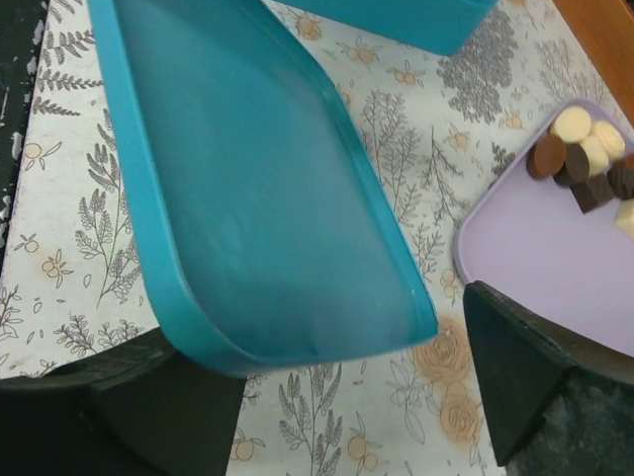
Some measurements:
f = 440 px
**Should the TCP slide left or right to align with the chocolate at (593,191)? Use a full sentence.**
To grasp the chocolate at (593,191), the jaws have to slide right.

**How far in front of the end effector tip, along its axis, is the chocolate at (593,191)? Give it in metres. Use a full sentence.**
Projected onto the approach axis, the distance from the fingertips to the chocolate at (593,191) comes to 0.160 m.

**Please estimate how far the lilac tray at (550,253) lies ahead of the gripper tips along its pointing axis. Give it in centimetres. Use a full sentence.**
The gripper's remaining advance to be level with the lilac tray at (550,253) is 11.5 cm.

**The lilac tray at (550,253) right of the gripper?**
Yes

